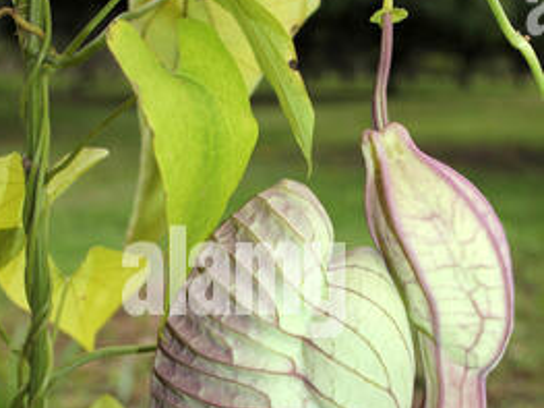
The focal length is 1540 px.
- Depth estimate for the surface at (185,160), please. In mm, please.
- 493 mm
- Distance, the heart-shaped leaf at pixel (191,121) to the yellow-green leaf at pixel (253,27)? In mm, please.
- 38 mm
- What is the distance between the camera and the yellow-green leaf at pixel (253,27)? In mm, please.
- 484 mm
- Need depth of the heart-shaped leaf at pixel (191,121) from the camera. In mm, please.
- 501 mm
- What's the z-distance of the surface at (203,390) from the camera? In mm, please.
- 468 mm
